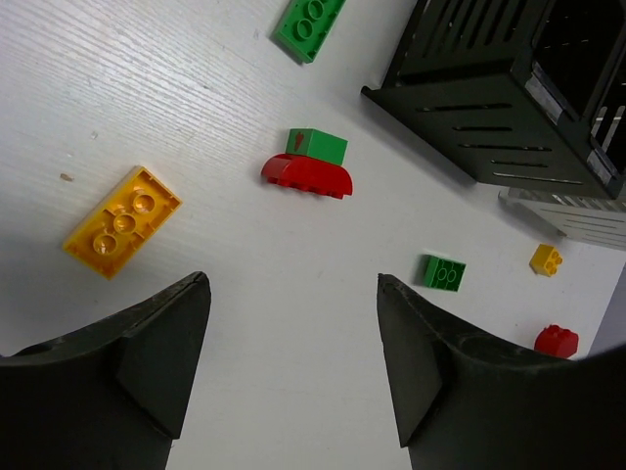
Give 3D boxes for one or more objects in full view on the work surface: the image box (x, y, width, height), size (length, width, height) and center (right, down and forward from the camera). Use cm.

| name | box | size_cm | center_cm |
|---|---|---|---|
| red curved toy brick | [261, 154, 92, 45] | [6.3, 2.3, 3.2] | [-0.6, -4.5, 28.6] |

